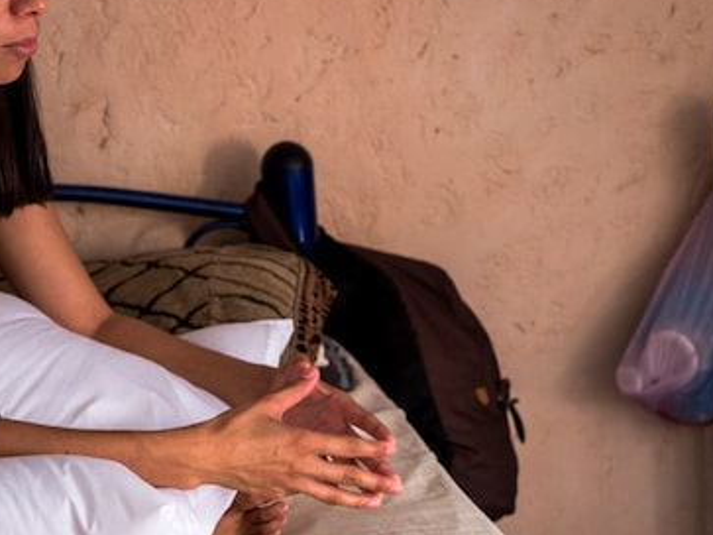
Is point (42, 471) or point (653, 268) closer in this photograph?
point (42, 471)

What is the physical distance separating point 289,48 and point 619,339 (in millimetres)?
821

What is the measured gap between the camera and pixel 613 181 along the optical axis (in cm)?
248

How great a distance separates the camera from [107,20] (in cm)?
223

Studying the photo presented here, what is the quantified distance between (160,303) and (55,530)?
76cm

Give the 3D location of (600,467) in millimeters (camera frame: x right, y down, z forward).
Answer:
(457, 374, 2591)

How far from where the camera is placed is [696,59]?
2460 millimetres

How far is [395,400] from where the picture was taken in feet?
6.82

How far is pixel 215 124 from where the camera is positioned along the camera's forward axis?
2.31m

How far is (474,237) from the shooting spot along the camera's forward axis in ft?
8.03

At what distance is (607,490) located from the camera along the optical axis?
260 cm

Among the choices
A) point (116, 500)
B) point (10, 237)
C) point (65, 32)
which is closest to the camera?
point (116, 500)

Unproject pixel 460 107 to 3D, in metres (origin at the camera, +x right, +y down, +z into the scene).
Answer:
(0.18, -0.28, 2.40)

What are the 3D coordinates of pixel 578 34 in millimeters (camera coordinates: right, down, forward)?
(392, -411, 2412)

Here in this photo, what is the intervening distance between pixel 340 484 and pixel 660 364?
1.19 meters

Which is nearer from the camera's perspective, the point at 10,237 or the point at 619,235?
the point at 10,237

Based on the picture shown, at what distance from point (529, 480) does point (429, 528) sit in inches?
44.5

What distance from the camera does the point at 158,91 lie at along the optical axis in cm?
227

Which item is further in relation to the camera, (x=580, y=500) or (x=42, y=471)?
(x=580, y=500)

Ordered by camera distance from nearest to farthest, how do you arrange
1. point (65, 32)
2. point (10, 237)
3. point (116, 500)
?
point (116, 500), point (10, 237), point (65, 32)

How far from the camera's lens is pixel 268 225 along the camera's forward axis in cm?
222

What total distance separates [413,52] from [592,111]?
347 mm

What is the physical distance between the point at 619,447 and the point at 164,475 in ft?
4.92
